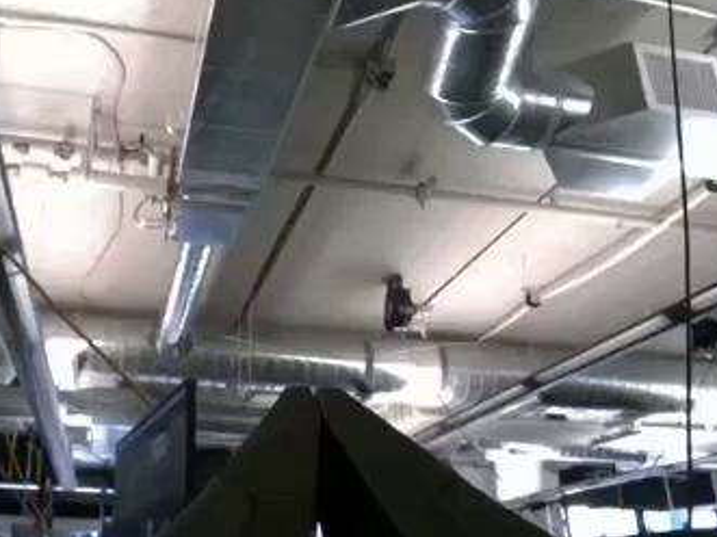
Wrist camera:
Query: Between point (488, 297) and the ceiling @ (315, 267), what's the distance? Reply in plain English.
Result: Just about 0.97 meters.
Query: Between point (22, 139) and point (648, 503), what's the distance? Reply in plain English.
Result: Just about 4.40 meters.
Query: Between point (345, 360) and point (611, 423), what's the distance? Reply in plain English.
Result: Just about 1.85 meters.
